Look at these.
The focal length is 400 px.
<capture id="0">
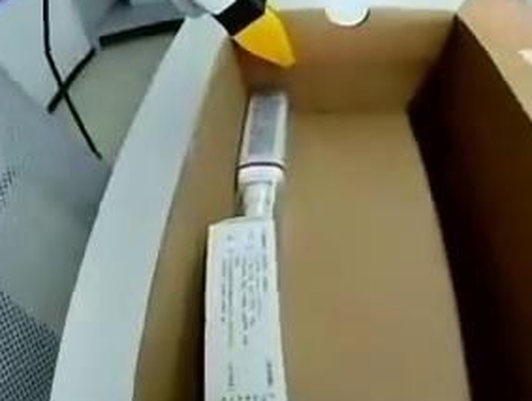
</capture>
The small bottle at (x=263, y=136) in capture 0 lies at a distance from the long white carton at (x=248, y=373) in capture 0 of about 15.9 cm.
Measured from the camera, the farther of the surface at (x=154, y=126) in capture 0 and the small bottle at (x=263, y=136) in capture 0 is the surface at (x=154, y=126) in capture 0.
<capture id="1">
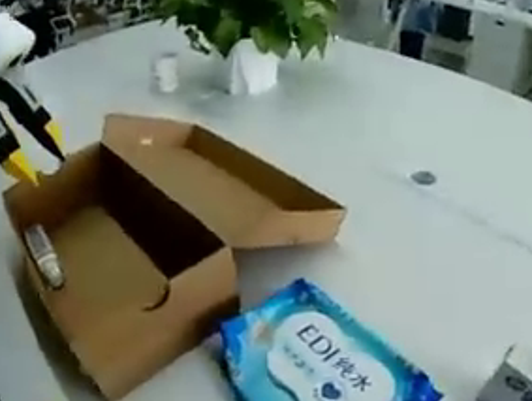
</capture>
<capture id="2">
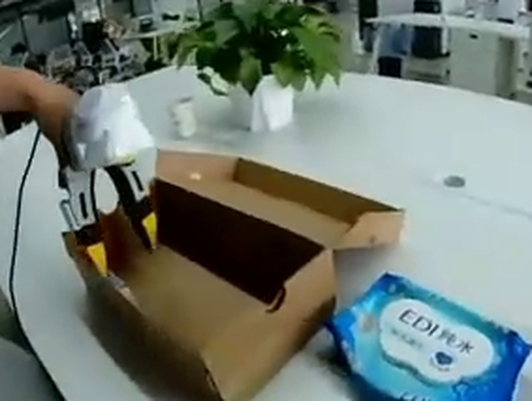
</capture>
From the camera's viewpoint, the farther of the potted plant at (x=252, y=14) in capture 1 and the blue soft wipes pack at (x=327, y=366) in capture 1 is the potted plant.
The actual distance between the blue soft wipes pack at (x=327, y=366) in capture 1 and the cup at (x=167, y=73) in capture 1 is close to 75.8 cm.
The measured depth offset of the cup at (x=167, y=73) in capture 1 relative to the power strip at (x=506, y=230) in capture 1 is 40.5 cm.
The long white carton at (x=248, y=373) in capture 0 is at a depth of 12.2 cm.
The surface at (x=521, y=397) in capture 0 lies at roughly 13.2 cm from the camera.
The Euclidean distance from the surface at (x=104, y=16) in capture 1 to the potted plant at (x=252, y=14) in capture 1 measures 526.5 cm.
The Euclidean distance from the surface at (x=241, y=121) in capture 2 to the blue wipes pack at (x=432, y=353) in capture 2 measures 72.0 cm.
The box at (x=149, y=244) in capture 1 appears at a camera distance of 45.7 cm.
